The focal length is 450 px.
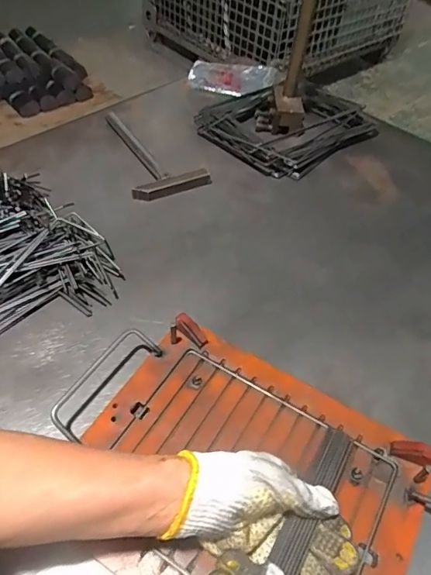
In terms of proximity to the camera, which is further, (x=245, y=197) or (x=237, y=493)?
(x=245, y=197)

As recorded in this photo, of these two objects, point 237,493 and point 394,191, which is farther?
point 394,191

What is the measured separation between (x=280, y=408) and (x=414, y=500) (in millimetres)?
146

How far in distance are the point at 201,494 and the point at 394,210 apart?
21.76 inches

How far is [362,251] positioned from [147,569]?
1.568 ft

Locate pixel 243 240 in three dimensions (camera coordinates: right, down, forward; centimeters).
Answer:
(4.0, -6.8, 65.4)

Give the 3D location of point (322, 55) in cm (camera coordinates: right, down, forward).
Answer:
(49.9, -108.7, 210.7)

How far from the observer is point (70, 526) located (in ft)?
0.988

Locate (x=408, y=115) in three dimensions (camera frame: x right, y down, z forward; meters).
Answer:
(0.957, -0.849, 2.226)

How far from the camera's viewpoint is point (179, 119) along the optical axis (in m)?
0.947

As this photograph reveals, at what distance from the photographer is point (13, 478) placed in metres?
0.285

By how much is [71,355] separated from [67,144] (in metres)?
0.463

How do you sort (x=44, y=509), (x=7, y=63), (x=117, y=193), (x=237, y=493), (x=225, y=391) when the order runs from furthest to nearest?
(x=7, y=63)
(x=117, y=193)
(x=225, y=391)
(x=237, y=493)
(x=44, y=509)

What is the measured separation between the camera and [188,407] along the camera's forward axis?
0.467 meters

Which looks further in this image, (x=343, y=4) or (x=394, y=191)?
(x=343, y=4)

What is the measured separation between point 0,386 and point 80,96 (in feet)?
5.961

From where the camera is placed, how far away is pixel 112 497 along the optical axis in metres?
0.308

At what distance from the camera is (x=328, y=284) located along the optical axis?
61.2cm

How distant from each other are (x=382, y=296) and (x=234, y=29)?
1857 millimetres

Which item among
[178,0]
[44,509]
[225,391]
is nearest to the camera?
[44,509]

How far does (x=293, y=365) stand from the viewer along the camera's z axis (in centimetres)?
51.1

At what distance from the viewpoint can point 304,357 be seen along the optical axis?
521 millimetres

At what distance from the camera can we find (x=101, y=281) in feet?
1.906
